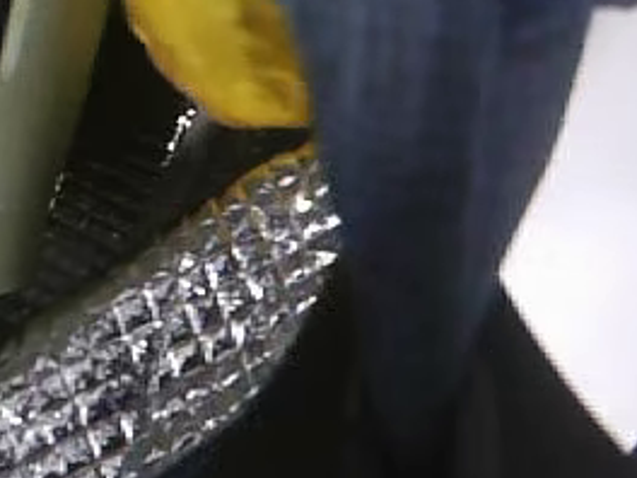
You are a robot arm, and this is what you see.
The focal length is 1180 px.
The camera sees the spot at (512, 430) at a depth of 0.086 m.
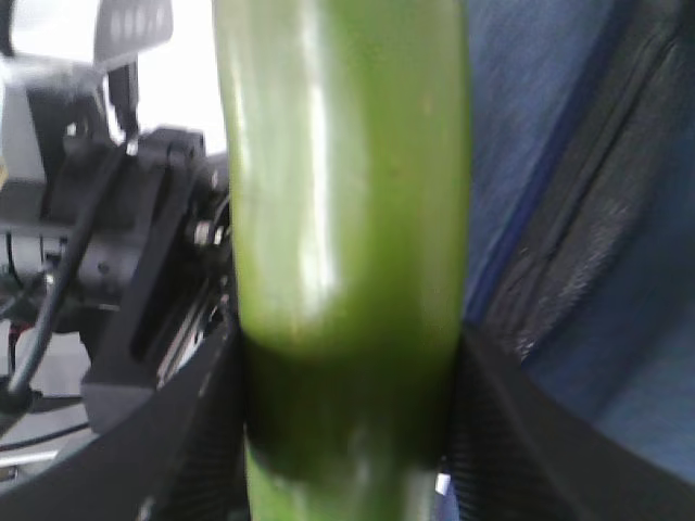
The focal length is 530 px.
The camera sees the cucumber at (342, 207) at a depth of 0.084 m.
